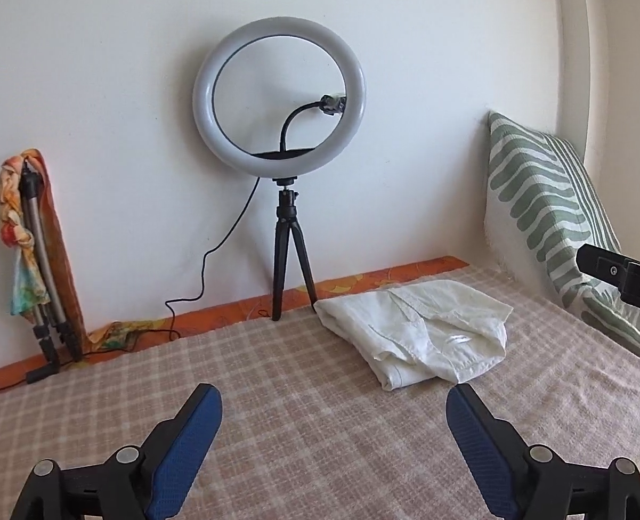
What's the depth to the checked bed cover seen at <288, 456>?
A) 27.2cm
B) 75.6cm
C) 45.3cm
A) 27.2cm
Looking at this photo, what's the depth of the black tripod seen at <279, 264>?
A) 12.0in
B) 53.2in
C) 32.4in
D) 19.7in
D) 19.7in
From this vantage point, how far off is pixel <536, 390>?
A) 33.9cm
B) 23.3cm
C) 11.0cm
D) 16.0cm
A) 33.9cm
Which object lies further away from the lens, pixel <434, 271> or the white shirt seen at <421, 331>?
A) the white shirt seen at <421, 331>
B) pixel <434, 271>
B) pixel <434, 271>
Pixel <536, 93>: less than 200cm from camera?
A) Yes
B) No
A) Yes
